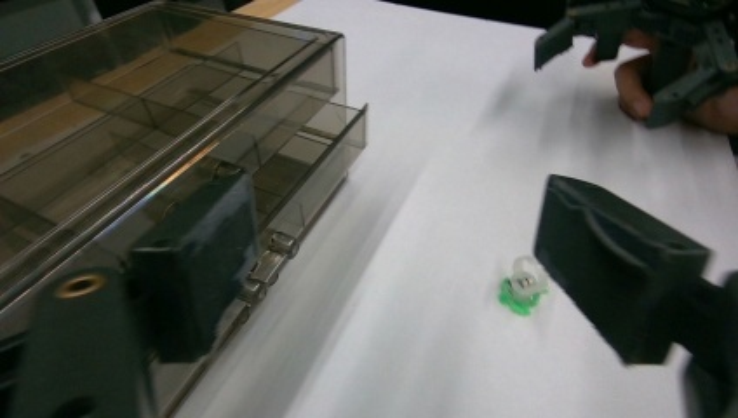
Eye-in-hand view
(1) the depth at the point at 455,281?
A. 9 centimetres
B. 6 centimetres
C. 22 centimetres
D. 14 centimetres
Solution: C
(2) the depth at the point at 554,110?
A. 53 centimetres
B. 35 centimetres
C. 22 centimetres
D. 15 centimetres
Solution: B
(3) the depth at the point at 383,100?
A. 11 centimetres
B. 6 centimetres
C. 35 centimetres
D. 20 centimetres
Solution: C
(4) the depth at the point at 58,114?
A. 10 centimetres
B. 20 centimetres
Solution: B
